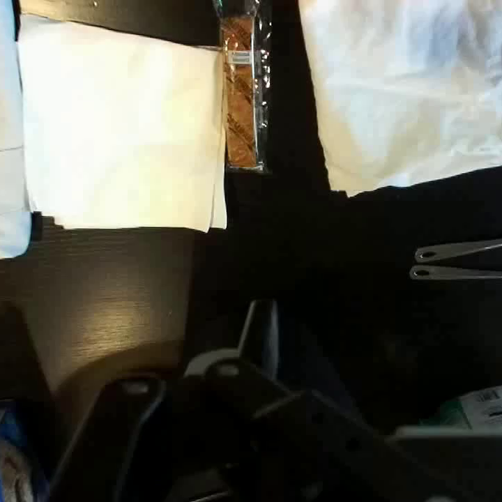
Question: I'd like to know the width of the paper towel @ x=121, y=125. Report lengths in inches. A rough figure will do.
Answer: About 7 in.

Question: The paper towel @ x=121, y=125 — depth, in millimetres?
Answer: Around 454 mm.

